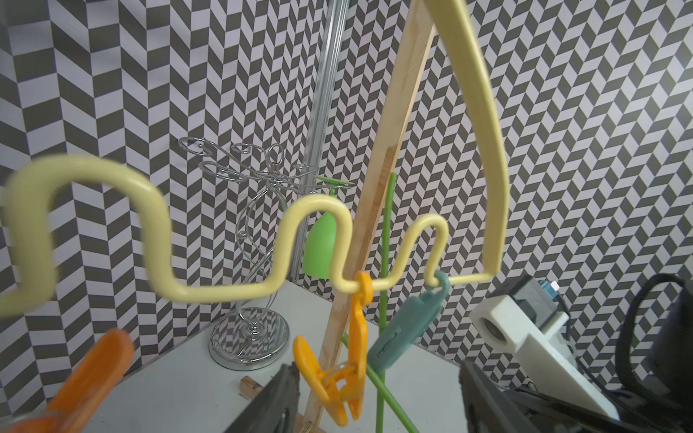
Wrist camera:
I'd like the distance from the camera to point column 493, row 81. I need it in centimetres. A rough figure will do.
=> 49 centimetres.
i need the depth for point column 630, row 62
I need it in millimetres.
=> 434 millimetres.
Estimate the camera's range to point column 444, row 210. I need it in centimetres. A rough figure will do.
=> 58 centimetres.
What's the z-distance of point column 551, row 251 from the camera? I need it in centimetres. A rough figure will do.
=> 53 centimetres.
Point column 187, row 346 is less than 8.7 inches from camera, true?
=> No.
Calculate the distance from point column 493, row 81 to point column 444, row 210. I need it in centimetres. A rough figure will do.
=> 26 centimetres.
